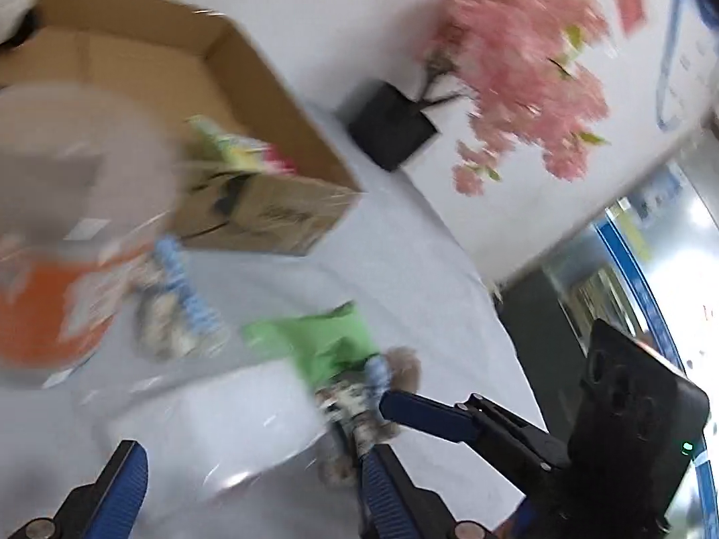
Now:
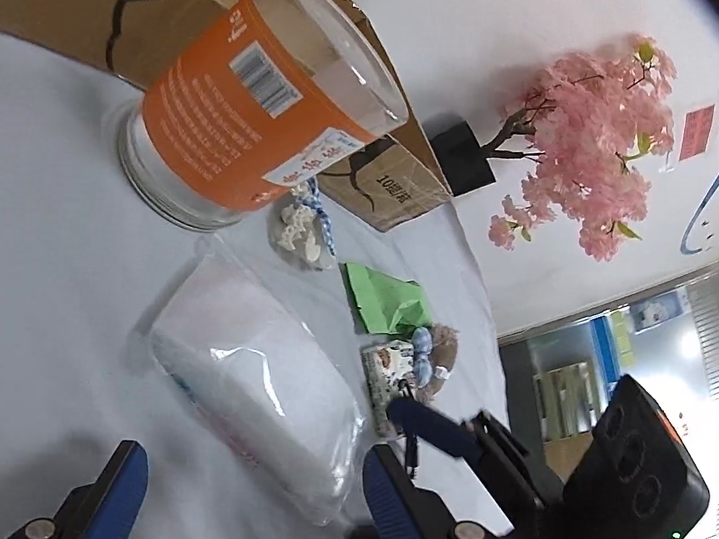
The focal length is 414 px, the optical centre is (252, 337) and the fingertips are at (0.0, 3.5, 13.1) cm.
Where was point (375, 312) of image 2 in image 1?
[294, 365]
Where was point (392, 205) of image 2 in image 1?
[295, 229]
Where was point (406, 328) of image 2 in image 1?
[346, 364]
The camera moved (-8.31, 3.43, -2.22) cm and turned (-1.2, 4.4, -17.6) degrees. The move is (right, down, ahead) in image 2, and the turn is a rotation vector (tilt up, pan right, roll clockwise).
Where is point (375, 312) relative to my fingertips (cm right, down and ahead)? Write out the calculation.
Match in image 1: (294, 365)
Lens distortion: small
Without the rotation = (294, 365) rotated by (1.2, -4.4, 17.6) degrees = (253, 363)
Shift in x = 253 - 375 = -122 px
Pixels from centre = 253 - 252 = 1 px
Depth = (focal length × move right - pixels from centre × move ahead) / shift = (414 × (-8.31) - 1 × (-2.22)) / (-122) = (-3440.34 - (-2.22)) / (-122) = -3438.12 / (-122) = 28.2 cm
Right of the camera ≈ 8.7 cm
Down from the camera ≈ -1.8 cm
From the fingertips = (right, down, depth) - fingertips = (8.7, -1.8, 28.2) - (0.0, 3.5, 13.1) = (8.7, -5.3, 15.1) cm
Between the fingers? no
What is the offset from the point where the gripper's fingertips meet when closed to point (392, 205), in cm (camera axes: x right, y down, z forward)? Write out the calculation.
Match in image 1: (295, 229)
Lens distortion: too large to triangulate
Depth ≈ 31.5 cm
Right of the camera ≈ 11.5 cm
Down from the camera ≈ -10.9 cm
From the fingertips = (right, down, depth) - fingertips = (11.5, -10.9, 31.5) - (0.0, 3.5, 13.1) = (11.5, -14.4, 18.4) cm
Between the fingers? no
